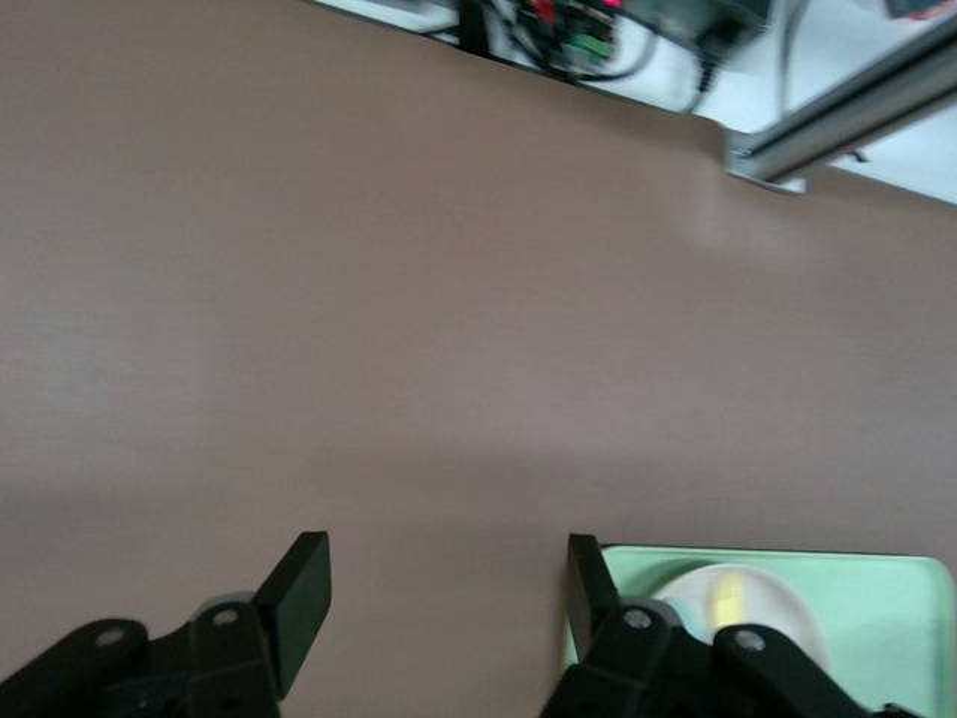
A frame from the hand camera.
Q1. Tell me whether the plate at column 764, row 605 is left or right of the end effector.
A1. Right.

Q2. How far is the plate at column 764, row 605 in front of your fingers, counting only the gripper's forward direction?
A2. 0.258 m.

